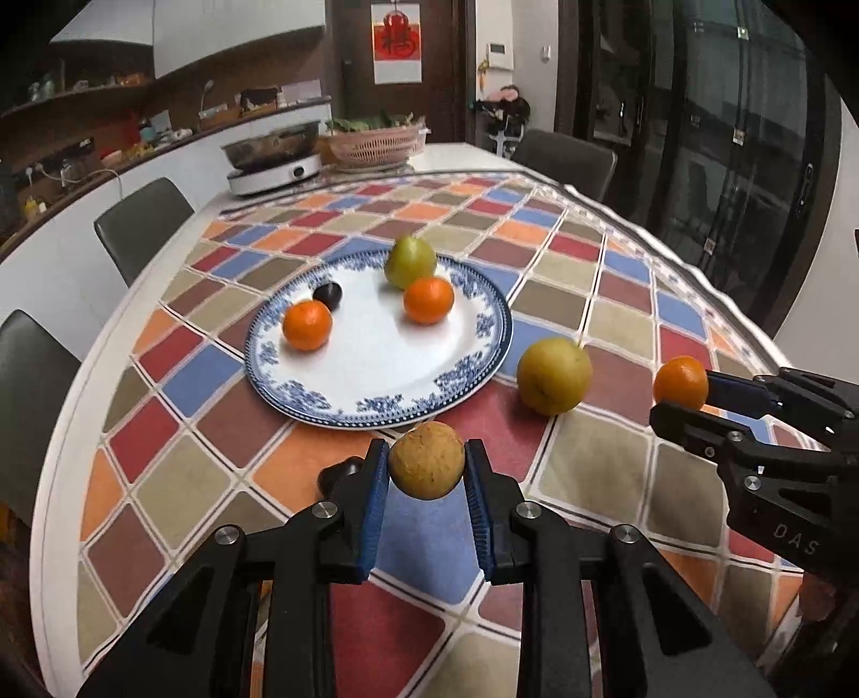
Q: To shift a digital zoom from framing the white cooker to framing the green pear-like fruit at pixel 409,262, which horizontal direction must the view pan in the image, left or right?
A: Right
Q: Rejecting the object shown lower in the frame, which of the large yellow-green fruit at pixel 554,377 or the white cooker would be chosen?
A: The white cooker
Q: Would moving the large yellow-green fruit at pixel 554,377 rightward in the camera view bring it horizontally closer to the white cooker?
A: No
